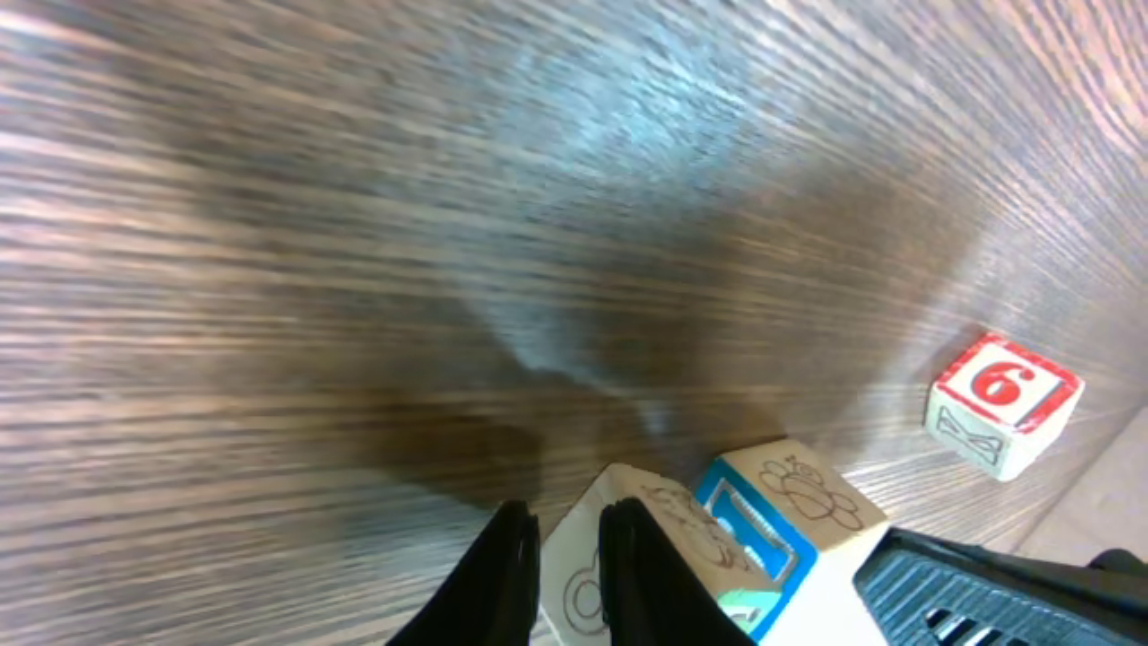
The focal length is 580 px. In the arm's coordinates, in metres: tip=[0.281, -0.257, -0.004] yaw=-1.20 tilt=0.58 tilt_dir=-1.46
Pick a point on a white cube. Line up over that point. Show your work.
White cube: pixel (1003, 399)
Going straight down, the gripper lands at: (540, 491)
Offset right in the image ≈ 0.151 m
Offset up in the image ≈ -0.036 m (measured parallel to the ground, though from here the point appears above the landing spot)
Image right, in the arm's axes = (cos(yaw), sin(yaw)) = (cos(-1.20), sin(-1.20)) = (0.362, -0.932)
Image up, in the arm's axes = (-sin(yaw), cos(yaw)) = (0.932, 0.362)
Move = offset right × image right + offset up × image up = 0.151 × (0.362, -0.932) + (-0.036) × (0.932, 0.362) = (0.021, -0.154) m
Target = tip + move = (0.281, -0.257) + (0.021, -0.154) = (0.302, -0.411) m
Distance to move = √(0.021² + (-0.154)²) = 0.155 m
Lined up to begin with (within 0.02 m)? 0.155 ≥ 0.02, so no
